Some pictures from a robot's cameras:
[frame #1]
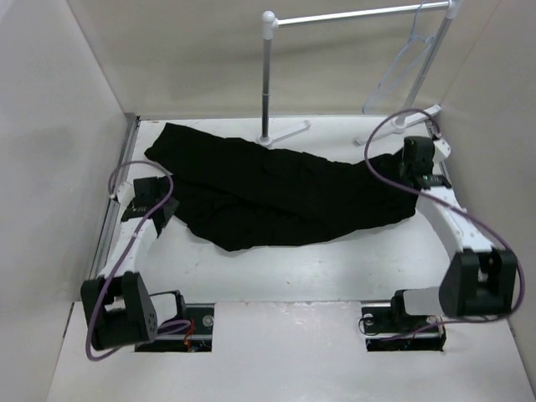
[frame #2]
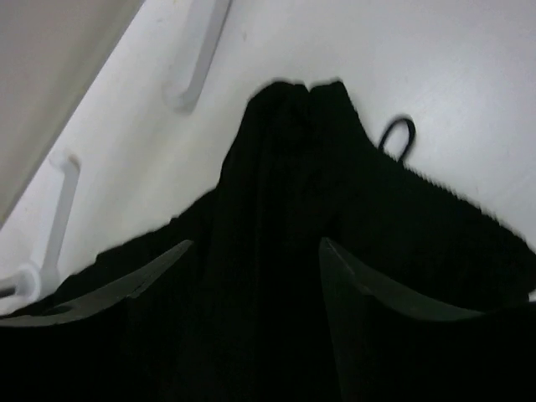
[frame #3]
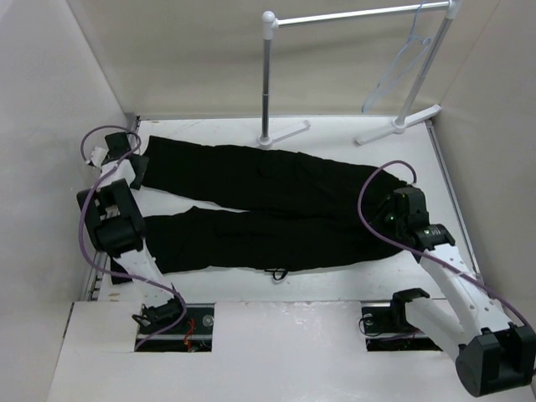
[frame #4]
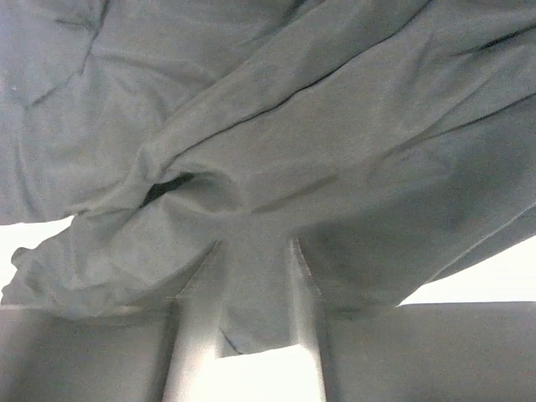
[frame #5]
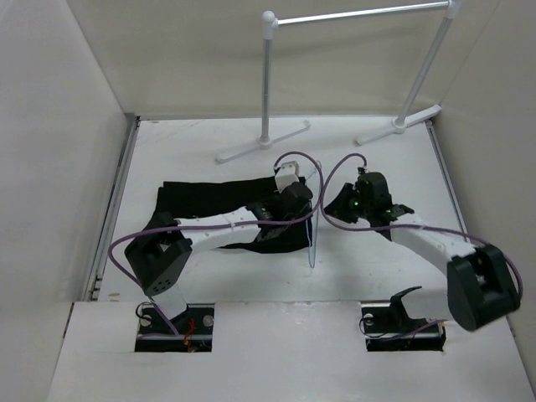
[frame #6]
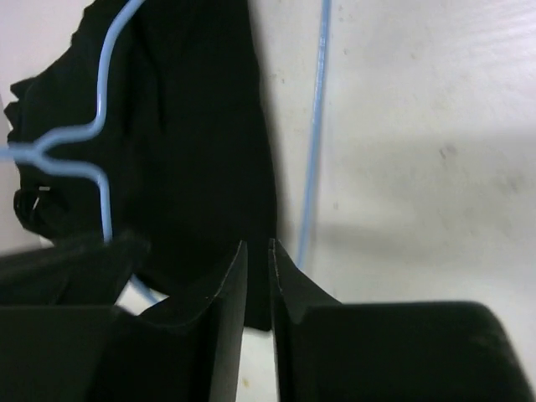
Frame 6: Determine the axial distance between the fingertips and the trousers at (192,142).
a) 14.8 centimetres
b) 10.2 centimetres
b) 10.2 centimetres

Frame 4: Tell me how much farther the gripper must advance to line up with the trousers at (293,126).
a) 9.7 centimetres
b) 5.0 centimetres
b) 5.0 centimetres

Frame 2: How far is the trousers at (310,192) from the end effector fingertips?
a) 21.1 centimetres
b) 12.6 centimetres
b) 12.6 centimetres

